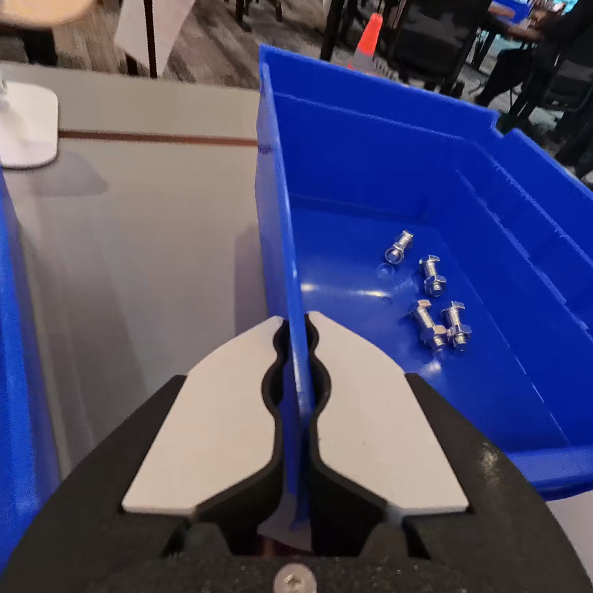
[request] What is the distance between the camera and the bin @ (516, 178)?
[reply] 11 inches
[request] What is the distance between the camera and pixel (267, 432)?
[reply] 3 inches
[request] What is the distance between the camera and pixel (529, 293)?
[reply] 10 inches
[request] What is the distance between the camera and pixel (366, 294)?
[reply] 11 inches
[request] What is the distance between the camera and pixel (393, 341)?
[reply] 10 inches
